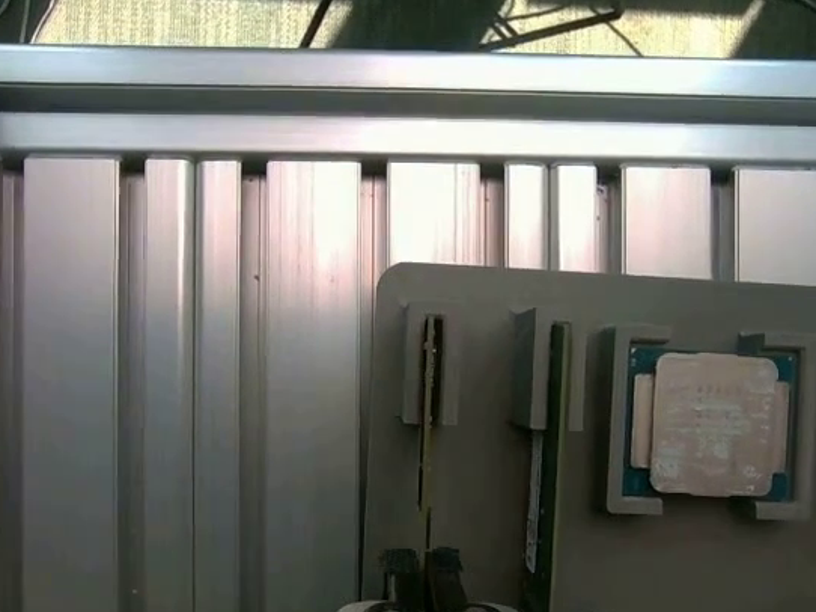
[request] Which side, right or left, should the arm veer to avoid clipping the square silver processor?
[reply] left
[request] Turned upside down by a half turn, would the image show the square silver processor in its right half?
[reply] no
